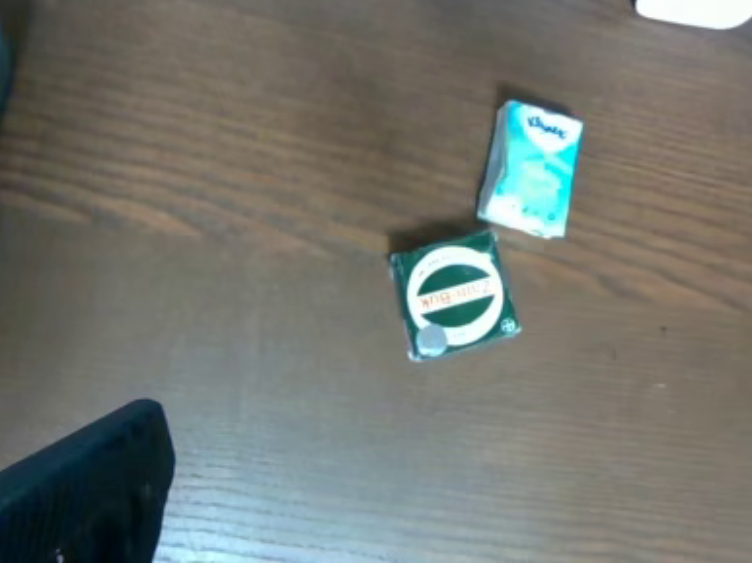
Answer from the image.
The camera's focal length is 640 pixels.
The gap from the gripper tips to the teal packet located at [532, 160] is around 29.4 centimeters.
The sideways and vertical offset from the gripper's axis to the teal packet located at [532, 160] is 3.7 centimeters right and 6.6 centimeters down.
